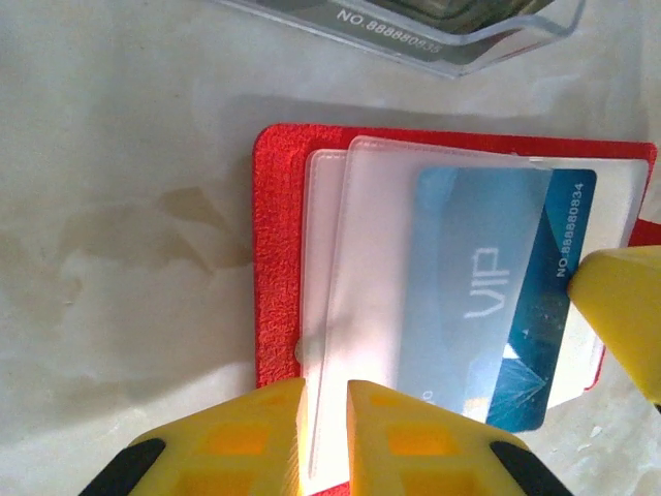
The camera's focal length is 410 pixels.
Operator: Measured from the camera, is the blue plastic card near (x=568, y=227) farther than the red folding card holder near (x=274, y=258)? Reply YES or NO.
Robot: YES
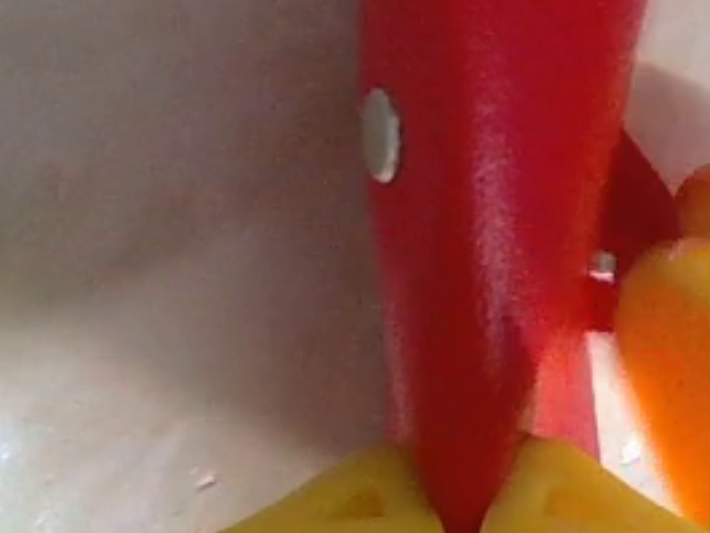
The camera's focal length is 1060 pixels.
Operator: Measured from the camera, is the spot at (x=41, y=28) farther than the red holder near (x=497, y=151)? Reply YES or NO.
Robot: YES
